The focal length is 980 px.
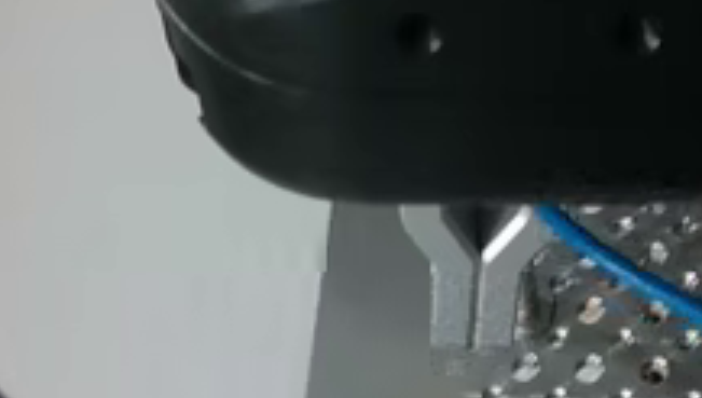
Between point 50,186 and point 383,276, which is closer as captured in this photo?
point 383,276

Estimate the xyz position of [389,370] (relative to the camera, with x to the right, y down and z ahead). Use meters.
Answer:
(0.013, 0.056, 0.319)

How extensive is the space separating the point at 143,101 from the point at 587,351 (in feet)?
0.67

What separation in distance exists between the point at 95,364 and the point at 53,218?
6.6 cm

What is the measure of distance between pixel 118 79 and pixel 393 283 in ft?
0.51

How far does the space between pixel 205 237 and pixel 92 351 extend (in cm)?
5.6

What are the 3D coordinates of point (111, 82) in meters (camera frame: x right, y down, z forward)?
(-0.097, -0.047, 0.412)

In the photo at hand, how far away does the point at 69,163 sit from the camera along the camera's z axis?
0.40 m

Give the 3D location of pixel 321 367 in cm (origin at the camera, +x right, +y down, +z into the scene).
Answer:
(-1.0, 5.6, 32.5)

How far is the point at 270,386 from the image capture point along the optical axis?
0.33m

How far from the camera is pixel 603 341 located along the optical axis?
1.007 ft

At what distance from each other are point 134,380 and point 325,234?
0.273 ft

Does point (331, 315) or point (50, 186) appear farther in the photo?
point (50, 186)

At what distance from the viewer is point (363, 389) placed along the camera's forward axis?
317 millimetres

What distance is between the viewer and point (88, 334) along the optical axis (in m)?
0.35

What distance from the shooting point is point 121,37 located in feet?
1.39

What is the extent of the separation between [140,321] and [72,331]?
2.6 centimetres

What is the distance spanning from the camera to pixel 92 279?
365 millimetres

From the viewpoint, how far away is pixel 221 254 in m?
0.36

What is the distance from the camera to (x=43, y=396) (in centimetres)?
34.6
